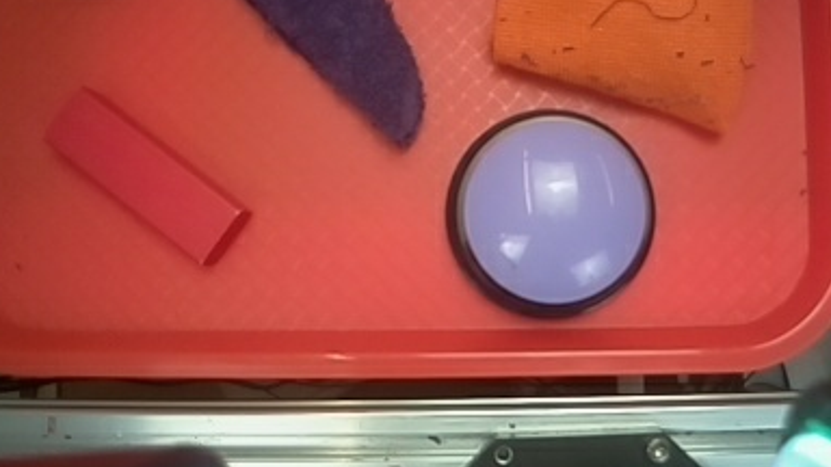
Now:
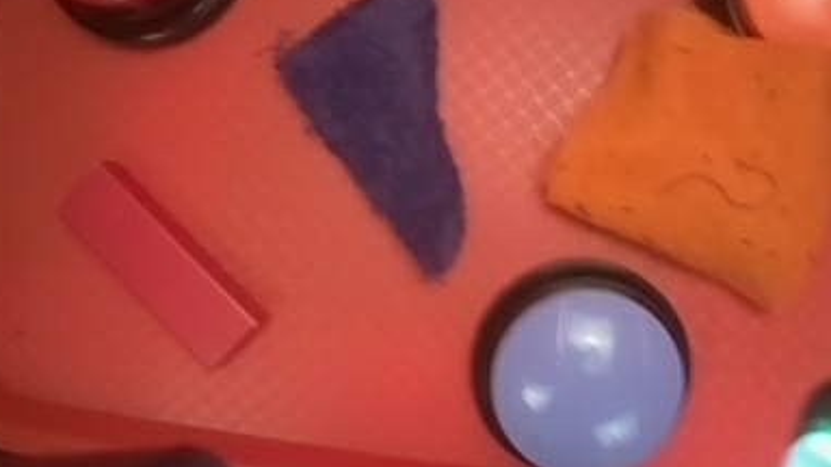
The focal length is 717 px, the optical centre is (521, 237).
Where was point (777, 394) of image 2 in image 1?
[743, 216]
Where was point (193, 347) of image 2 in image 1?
[183, 247]
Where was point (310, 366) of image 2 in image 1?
[295, 251]
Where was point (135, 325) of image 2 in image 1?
[127, 238]
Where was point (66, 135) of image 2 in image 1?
[48, 75]
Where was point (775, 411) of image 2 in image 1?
[743, 234]
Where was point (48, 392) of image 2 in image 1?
[50, 315]
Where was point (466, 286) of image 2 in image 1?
[432, 155]
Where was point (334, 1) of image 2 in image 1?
out of view
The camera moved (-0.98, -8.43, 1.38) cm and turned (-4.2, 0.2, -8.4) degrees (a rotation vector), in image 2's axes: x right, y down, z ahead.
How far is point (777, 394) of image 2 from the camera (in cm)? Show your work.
In image 1: (743, 216)
Lens distortion: small
Without the rotation = (743, 216) rotated by (4.2, -0.2, 8.4) degrees = (746, 196)
Disparity in y = 196 − 394 = -198 px
Pixels from centre = 196 − 237 = -41 px
Depth = (focal length × move down − pixels from centre × move ahead) / disparity = (717 × (-8.43) − (-41) × 1.38) / (-198) = (-6044.31 − (-56.58)) / (-198) = -5987.73 / (-198) = 30.2 cm
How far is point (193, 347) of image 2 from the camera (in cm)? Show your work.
In image 1: (183, 247)
Lens distortion: small
Without the rotation = (183, 247) rotated by (4.2, -0.2, 8.4) degrees = (185, 145)
Disparity in y = 145 − 347 = -202 px
Pixels from centre = 145 − 237 = -92 px
Depth = (focal length × move down − pixels from centre × move ahead) / disparity = (717 × (-8.43) − (-92) × 1.38) / (-202) = (-6044.31 − (-126.96)) / (-202) = -5917.35 / (-202) = 29.3 cm
